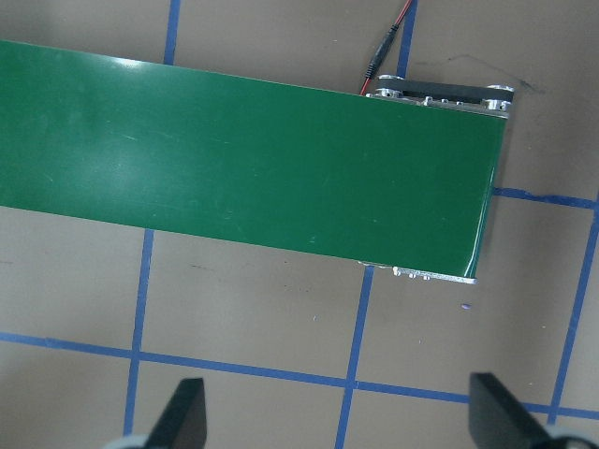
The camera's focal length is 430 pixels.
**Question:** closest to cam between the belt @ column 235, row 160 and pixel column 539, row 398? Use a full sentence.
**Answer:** Of the belt @ column 235, row 160 and pixel column 539, row 398, the shallower in depth is the belt @ column 235, row 160.

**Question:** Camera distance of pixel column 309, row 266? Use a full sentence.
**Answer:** The distance from the camera to pixel column 309, row 266 comes out to 47.6 cm.

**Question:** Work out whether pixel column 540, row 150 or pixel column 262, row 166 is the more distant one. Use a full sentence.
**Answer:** Comparing pixel column 540, row 150 with pixel column 262, row 166, the object at greater depth is pixel column 540, row 150.

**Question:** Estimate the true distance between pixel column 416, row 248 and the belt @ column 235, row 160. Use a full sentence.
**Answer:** The 3D distance between pixel column 416, row 248 and the belt @ column 235, row 160 comes to 18.8 cm.

